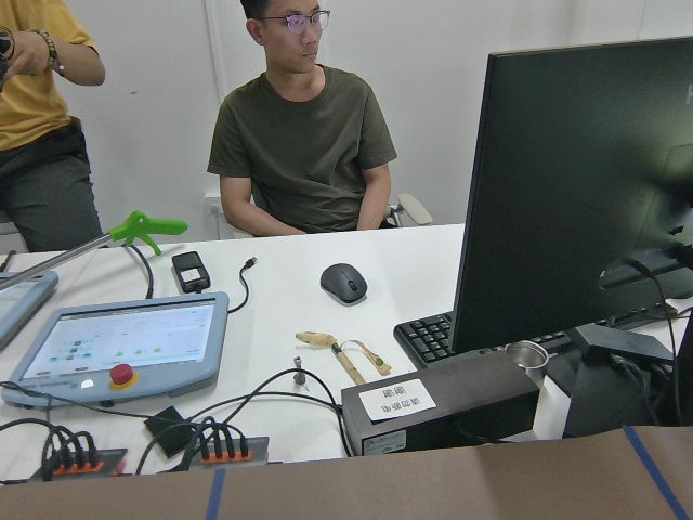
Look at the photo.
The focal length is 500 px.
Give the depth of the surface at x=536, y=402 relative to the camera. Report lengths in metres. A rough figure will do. 0.61m
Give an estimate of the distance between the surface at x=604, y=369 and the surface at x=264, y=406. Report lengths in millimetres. 455mm
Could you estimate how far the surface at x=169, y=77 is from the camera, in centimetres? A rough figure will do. 210cm
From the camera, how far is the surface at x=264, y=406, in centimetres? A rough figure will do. 69cm
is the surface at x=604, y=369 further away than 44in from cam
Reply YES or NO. NO
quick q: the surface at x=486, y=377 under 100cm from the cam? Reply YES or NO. YES
